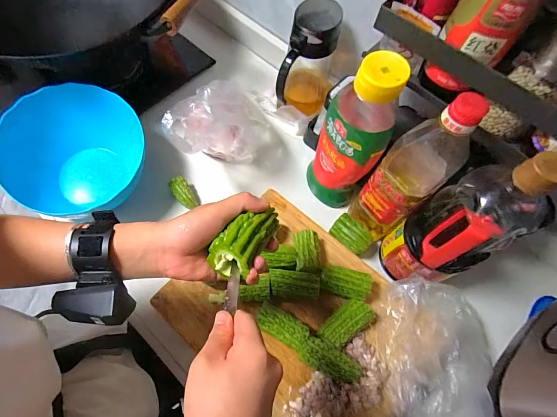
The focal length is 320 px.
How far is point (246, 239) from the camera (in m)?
0.278
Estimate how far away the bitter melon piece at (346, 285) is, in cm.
46.3
